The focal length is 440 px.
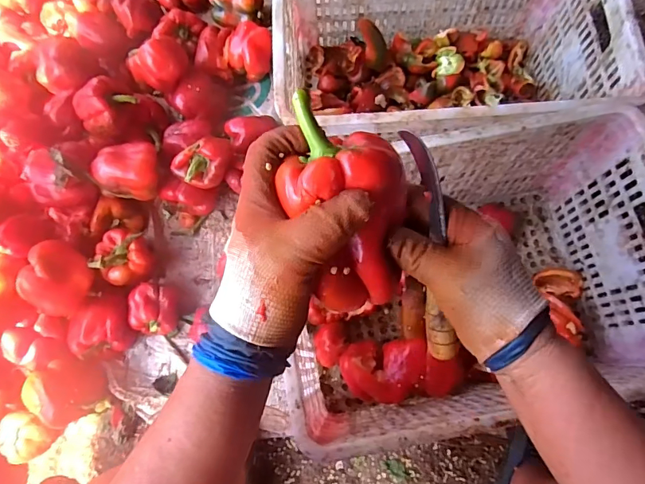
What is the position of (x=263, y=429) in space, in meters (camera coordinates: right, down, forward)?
(-0.097, 0.310, 0.749)

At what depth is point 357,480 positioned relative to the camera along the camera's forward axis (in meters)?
0.732

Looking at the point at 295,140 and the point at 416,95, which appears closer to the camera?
the point at 295,140

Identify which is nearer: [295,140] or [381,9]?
[295,140]

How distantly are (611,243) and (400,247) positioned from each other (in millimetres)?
518

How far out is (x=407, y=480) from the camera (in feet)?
2.378

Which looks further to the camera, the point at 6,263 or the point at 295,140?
the point at 6,263

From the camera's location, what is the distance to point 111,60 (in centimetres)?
90.5

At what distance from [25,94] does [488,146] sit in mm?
788

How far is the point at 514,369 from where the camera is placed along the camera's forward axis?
28.8cm

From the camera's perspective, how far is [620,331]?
668 mm

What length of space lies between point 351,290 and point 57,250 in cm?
58.3

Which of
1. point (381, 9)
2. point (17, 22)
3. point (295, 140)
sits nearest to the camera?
point (295, 140)

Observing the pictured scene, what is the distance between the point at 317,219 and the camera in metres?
0.256

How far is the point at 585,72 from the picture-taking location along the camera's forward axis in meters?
0.711

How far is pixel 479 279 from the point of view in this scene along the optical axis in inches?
11.11

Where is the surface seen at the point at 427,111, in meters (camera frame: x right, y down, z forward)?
(0.140, -0.173, 0.582)

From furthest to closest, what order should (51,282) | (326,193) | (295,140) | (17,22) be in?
(17,22)
(51,282)
(295,140)
(326,193)

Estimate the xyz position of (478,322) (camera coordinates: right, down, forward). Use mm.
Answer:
(101, 52, 284)

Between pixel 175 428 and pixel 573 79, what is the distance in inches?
31.74

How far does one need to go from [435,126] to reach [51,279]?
2.015ft

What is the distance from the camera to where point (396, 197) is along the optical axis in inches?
11.77

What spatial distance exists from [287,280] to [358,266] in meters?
0.060
